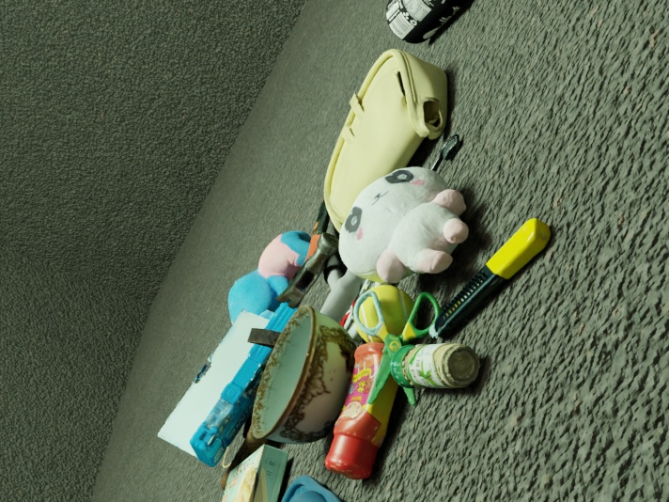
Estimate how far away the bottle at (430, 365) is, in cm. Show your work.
Opposite edges: (391, 365), (480, 365)
Real size parallel to the image plane ≈ 7.9 cm
Apparent size = 480 − 391 = 89 px
Focal length ≈ 860 px
Depth = focal length × real size ÷ apparent size = 860 × 7.9 ÷ 89 = 76.3 cm
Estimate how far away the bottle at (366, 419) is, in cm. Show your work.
Opposite edges: (382, 342), (345, 476)
Real size parallel to the image plane ≈ 13.9 cm
Apparent size = √((382 − 345)² + (476 − 342)²) = 139 px
Depth = focal length × real size ÷ apparent size = 860 × 13.9 ÷ 139 = 86.0 cm
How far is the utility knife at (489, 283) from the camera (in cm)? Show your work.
Opposite edges: (433, 336), (546, 224)
Real size parallel to the image plane ≈ 14.1 cm
Apparent size = √((546 − 433)² + (336 − 224)²) = 159 px
Depth = focal length × real size ÷ apparent size = 860 × 14.1 ÷ 159 = 76.3 cm
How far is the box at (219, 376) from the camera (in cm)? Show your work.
Opposite edges: (283, 303), (186, 453)
Real size parallel to the image plane ≈ 25.7 cm
Apparent size = √((283 − 186)² + (453 − 303)²) = 179 px
Depth = focal length × real size ÷ apparent size = 860 × 25.7 ÷ 179 = 123.5 cm
